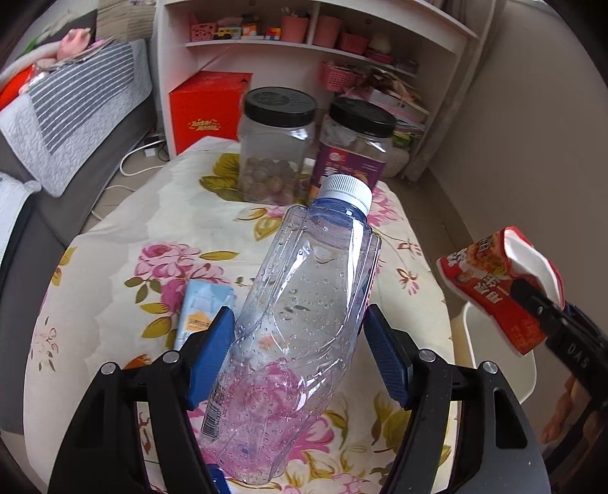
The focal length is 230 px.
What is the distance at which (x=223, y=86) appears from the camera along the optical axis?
2.123 feet

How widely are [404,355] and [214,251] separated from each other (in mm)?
277

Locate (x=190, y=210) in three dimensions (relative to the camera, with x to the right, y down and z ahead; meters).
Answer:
(-0.168, -0.063, 0.331)

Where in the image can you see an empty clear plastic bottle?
(304, 304)

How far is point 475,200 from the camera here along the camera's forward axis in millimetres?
667

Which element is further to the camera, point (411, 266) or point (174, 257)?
point (411, 266)

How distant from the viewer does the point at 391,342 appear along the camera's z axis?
8.1 cm

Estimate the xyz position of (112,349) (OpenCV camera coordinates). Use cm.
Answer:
(-22.0, 11.6, 19.1)

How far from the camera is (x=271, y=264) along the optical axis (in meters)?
0.112

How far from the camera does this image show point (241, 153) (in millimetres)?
284

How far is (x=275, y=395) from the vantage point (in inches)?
3.59

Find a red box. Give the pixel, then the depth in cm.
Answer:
(209, 110), 66.9 cm

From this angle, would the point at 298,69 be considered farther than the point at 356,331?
Yes

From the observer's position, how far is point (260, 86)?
3.008 ft

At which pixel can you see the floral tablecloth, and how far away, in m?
(125,235), 0.296 m

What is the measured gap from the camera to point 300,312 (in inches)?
4.06

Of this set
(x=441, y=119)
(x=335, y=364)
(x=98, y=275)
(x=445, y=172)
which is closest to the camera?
(x=335, y=364)

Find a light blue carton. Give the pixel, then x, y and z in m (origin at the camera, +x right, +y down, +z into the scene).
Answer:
(202, 307), at (-0.098, 0.057, 0.219)

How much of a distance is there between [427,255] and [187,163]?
75.7cm

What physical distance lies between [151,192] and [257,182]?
203mm

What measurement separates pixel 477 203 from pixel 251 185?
792 mm
